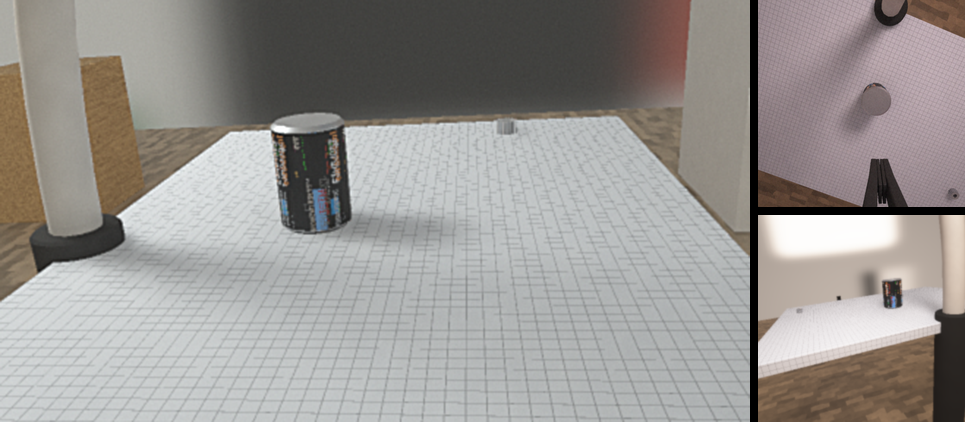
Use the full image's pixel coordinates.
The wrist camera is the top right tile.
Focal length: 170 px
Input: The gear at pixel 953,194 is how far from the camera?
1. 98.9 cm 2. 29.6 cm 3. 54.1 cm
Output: 3
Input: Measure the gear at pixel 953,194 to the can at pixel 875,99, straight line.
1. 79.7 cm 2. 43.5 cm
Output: 2
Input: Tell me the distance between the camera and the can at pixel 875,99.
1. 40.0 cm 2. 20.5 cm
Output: 1
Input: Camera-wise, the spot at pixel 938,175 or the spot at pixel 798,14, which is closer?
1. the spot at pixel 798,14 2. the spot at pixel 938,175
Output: 1
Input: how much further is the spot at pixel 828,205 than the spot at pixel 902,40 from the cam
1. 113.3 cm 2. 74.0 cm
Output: 1
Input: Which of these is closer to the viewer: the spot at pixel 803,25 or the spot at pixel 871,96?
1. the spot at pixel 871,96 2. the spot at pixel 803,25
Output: 1
